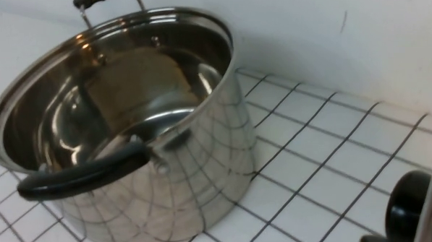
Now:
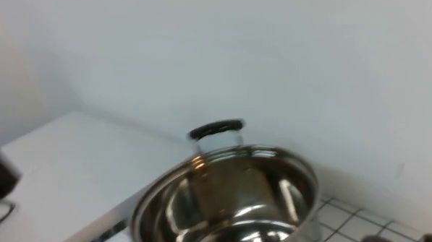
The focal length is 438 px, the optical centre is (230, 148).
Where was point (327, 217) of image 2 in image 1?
[261, 96]
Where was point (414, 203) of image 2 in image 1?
[364, 63]
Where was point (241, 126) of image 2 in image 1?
out of view
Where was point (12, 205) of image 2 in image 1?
out of view
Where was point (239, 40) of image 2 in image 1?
out of view
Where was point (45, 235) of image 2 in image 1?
out of view
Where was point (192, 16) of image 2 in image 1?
out of view
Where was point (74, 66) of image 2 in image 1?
out of view
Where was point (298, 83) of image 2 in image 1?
out of view
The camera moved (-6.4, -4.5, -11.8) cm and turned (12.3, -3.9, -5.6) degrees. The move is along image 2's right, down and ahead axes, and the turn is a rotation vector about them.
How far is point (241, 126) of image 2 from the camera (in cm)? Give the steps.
Match in image 1: out of view, so can't triangulate
Depth ~ 63.3 cm
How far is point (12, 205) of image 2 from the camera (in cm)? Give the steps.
Match in image 1: out of view, so can't triangulate
Depth ~ 88.2 cm
